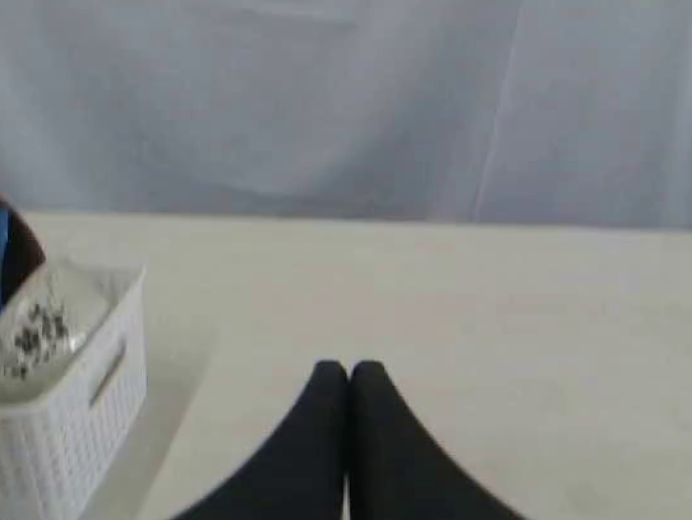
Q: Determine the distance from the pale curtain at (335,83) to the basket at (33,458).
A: roughly 54.0 centimetres
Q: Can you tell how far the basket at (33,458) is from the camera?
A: roughly 31.8 centimetres
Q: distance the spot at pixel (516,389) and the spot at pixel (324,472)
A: roughly 40.7 centimetres
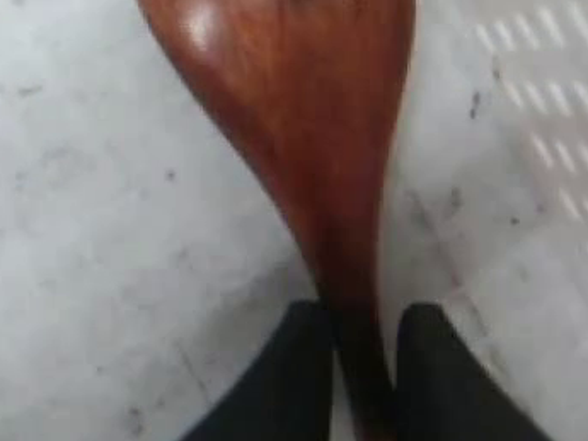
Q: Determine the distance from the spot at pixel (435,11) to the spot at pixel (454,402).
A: roughly 5.4 centimetres
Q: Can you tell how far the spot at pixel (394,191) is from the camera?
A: roughly 11.9 centimetres
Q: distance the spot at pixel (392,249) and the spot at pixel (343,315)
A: roughly 1.4 centimetres
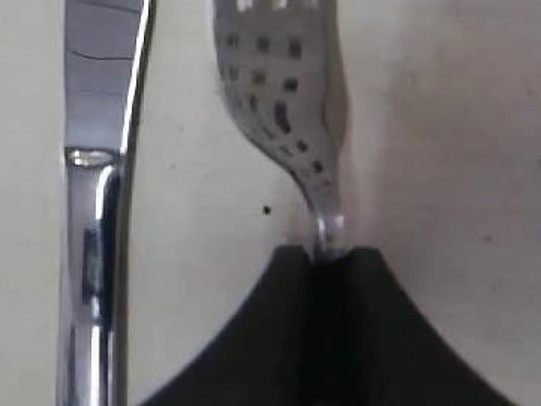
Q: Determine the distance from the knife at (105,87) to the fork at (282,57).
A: roughly 3.3 centimetres
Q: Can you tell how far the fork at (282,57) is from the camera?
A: roughly 12.4 centimetres
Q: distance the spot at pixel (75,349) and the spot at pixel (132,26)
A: roughly 6.0 centimetres
